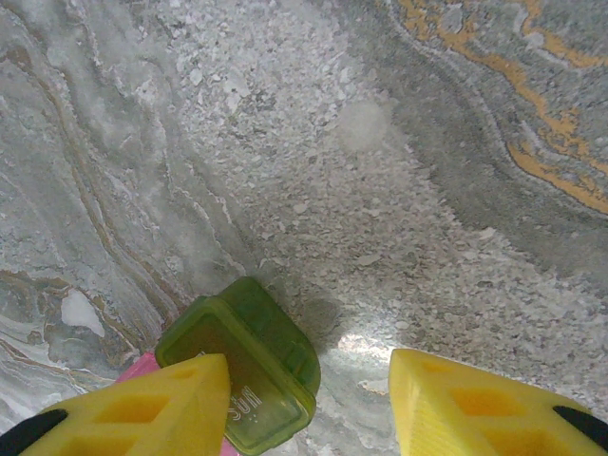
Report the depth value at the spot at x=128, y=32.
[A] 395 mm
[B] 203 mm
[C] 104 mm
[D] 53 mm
C
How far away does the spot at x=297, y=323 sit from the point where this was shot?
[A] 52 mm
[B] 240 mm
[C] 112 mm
C
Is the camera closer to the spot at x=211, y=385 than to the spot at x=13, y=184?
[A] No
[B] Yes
B
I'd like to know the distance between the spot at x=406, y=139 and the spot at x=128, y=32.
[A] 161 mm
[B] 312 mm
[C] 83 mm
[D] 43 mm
C
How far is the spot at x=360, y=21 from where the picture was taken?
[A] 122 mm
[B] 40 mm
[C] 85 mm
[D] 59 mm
C
